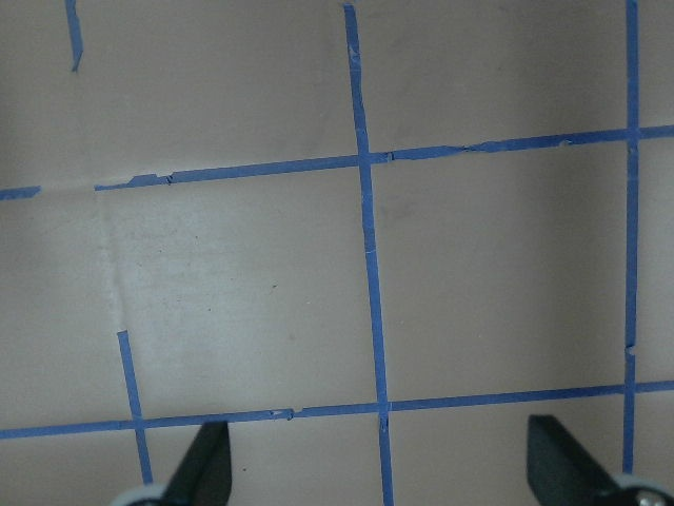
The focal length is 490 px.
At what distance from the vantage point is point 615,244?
0.455m

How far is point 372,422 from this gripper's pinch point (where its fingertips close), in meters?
0.350

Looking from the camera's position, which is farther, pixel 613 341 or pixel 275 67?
pixel 613 341

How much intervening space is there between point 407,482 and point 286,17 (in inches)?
18.16

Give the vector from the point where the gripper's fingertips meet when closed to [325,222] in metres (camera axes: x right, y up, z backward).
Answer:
(-0.024, 0.086, -0.299)

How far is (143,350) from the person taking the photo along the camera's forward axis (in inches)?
19.09

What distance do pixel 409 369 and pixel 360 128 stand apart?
235 mm

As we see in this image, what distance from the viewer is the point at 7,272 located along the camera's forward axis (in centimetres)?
47.5

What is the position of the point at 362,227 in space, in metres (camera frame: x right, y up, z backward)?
(0.022, 0.024, -0.459)

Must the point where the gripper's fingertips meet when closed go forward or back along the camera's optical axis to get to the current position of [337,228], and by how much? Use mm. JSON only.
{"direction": "forward", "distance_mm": 300}

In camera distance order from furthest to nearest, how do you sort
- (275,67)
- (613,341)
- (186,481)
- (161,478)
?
(161,478)
(613,341)
(275,67)
(186,481)

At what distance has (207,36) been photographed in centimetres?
43.4

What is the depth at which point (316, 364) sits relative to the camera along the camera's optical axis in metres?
0.483

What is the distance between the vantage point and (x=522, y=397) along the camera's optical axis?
0.482 m

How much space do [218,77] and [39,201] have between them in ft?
0.682

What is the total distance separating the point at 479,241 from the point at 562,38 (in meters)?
0.191

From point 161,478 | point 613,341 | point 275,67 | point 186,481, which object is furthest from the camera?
point 161,478

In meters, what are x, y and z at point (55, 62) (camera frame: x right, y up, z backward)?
(-0.257, 0.172, -0.441)

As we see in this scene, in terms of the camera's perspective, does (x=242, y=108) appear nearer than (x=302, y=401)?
Yes

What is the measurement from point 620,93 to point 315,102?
10.67 inches

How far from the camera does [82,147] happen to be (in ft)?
1.487

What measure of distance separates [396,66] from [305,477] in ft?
1.344

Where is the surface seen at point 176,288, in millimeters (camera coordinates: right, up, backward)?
(-157, -34, -473)

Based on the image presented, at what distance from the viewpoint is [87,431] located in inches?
19.74

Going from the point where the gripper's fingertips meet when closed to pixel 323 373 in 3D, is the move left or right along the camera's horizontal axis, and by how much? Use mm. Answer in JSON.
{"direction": "left", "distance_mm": 27}

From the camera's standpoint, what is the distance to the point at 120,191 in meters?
0.459
